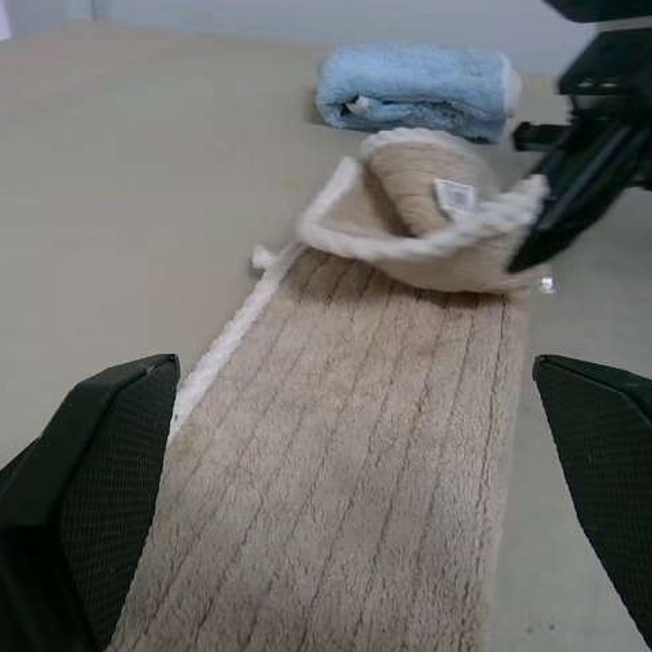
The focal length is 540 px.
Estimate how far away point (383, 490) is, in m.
0.17
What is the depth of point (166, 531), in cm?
15.4
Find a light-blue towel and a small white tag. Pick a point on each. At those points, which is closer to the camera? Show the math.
Light-blue towel: pixel (377, 85), depth ~ 42.0 cm
Small white tag: pixel (456, 198), depth ~ 23.7 cm
Compare the depths: 23.7 < 42.0
Closer: small white tag
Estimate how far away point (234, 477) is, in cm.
16.9
